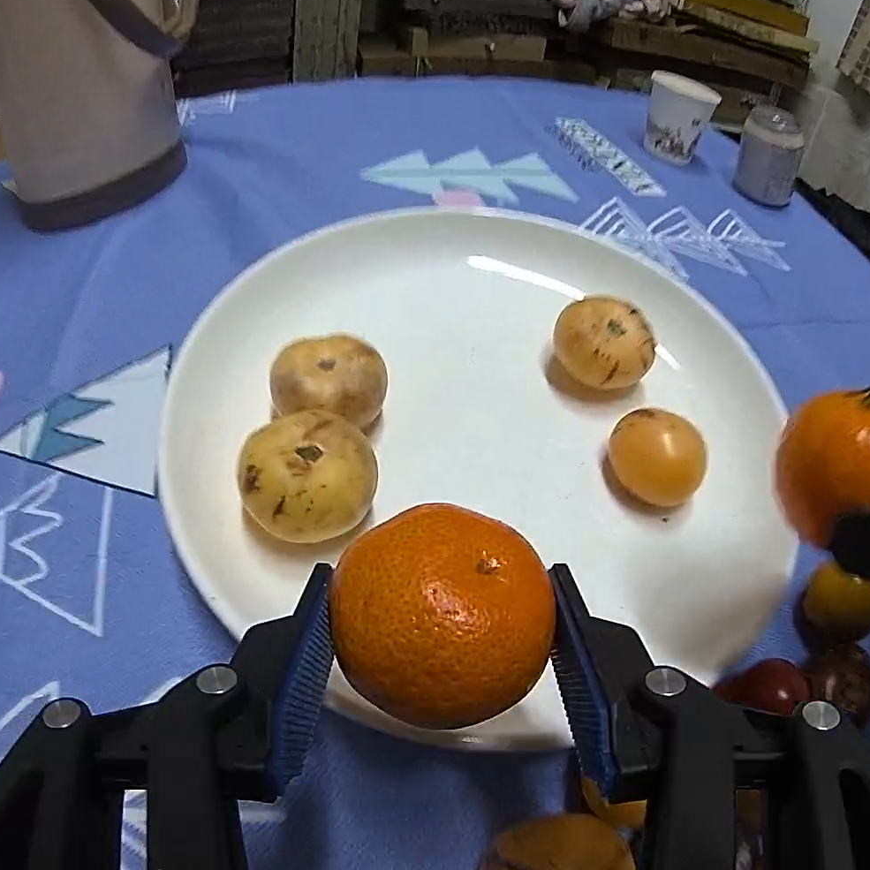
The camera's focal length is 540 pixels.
quick depth q: does the dark fruit @ (840, 673) need to go farther from the cam or closer to the cam to get to the white plate @ (457, 294)?
Farther
Identify the direction, left or right, in which the dark fruit @ (840, 673) must move to be horizontally centred in the picture.
Left
Would a robot that picked up the orange fruit @ (438, 601) and carried it to the dark fruit @ (840, 673) need to move it farther from the camera or closer to the camera?
Farther
